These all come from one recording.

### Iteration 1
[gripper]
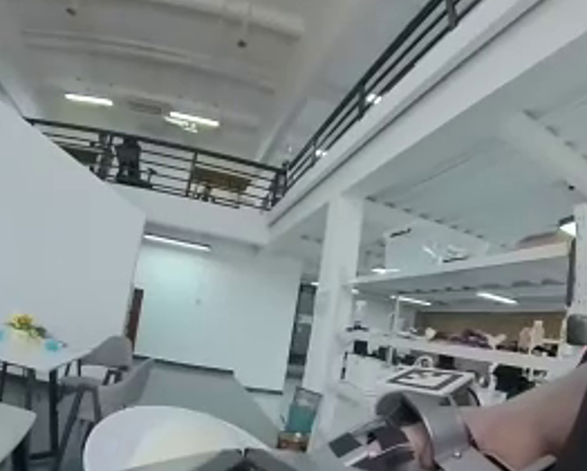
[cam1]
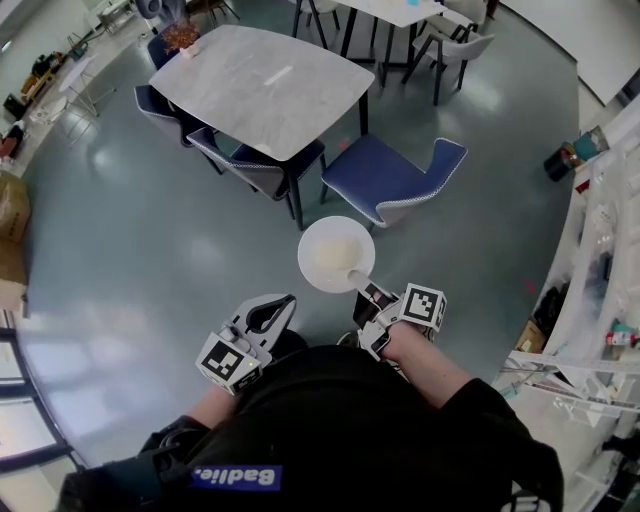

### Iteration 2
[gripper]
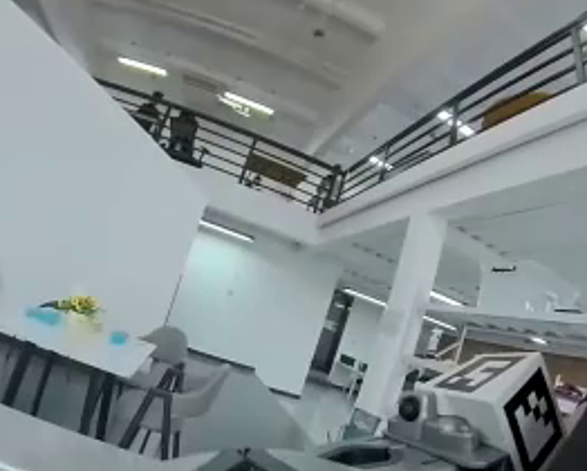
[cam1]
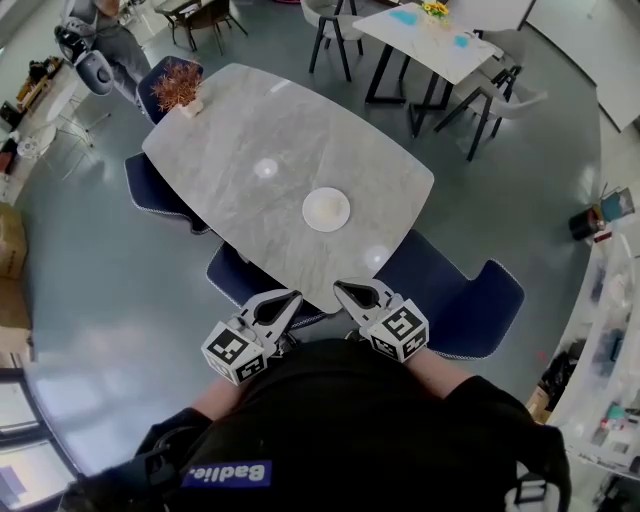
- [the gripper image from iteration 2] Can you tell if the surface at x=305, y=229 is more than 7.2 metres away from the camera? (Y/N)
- N
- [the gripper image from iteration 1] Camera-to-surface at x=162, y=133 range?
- Roughly 8.28 metres from the viewpoint.
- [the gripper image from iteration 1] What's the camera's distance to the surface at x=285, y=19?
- Estimated at 5.55 metres.
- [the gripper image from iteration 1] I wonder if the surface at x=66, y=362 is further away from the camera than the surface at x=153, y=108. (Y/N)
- N
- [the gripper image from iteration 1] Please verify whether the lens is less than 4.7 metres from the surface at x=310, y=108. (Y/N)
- N
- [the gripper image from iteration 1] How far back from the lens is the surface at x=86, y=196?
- The camera is 3.17 metres from the surface at x=86, y=196.
